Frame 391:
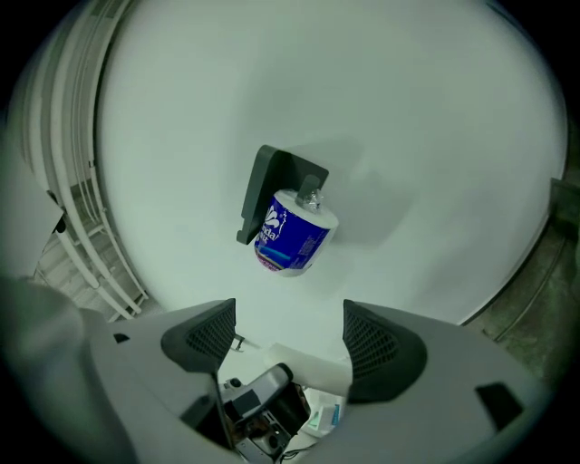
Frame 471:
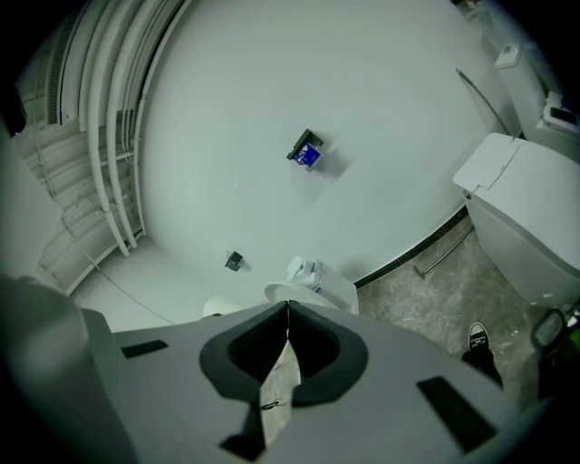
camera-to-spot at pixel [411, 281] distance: 733 mm
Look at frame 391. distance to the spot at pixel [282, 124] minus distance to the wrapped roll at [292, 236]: 41 mm
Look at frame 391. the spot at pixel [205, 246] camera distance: 420 mm
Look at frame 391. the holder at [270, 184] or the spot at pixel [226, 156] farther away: the spot at pixel [226, 156]
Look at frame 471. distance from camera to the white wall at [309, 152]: 560 mm
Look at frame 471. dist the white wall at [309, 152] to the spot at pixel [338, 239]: 596 mm
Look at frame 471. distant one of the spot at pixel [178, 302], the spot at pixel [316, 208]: the spot at pixel [178, 302]
